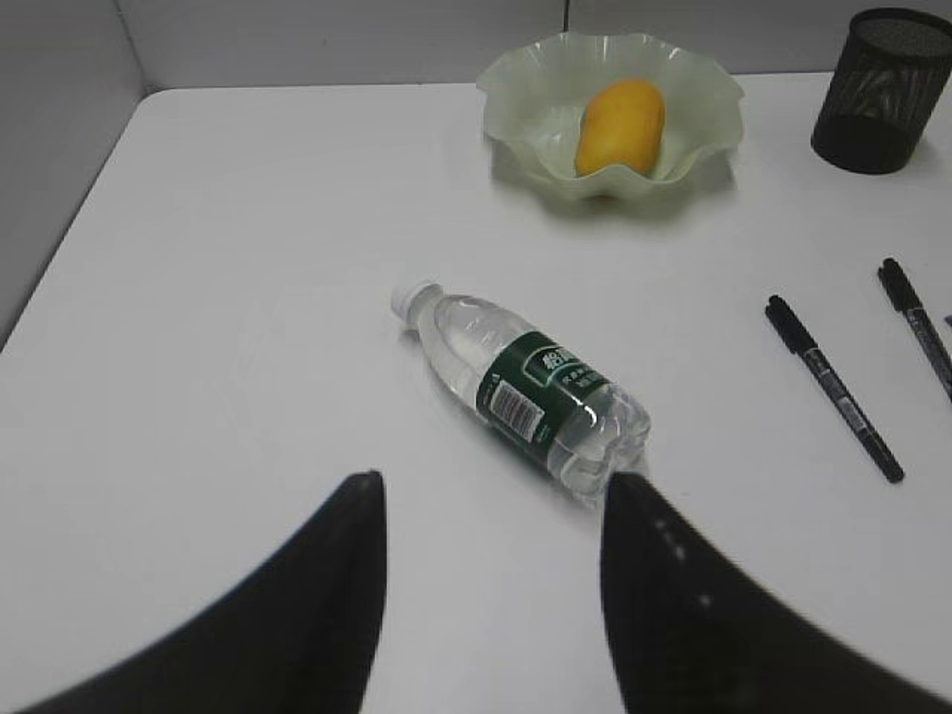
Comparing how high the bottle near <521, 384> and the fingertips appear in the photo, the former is higher.
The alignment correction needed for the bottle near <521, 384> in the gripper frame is 1.9 cm right and 8.8 cm down.
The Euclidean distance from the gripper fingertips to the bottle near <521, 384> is 26.4 cm.
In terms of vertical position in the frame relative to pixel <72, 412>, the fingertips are further down.
